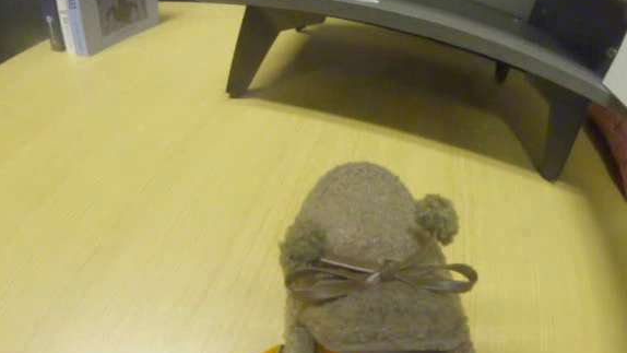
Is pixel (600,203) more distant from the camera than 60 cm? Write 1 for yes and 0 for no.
0

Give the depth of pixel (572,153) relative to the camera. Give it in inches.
Pixel (572,153) sits about 13.7 in away.

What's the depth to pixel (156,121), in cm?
Pixel (156,121) sits about 29.8 cm away.

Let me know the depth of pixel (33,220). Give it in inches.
That's 8.0 in.

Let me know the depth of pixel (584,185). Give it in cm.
Close to 30.5 cm.

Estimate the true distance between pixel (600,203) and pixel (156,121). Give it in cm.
Estimated: 44.8 cm.

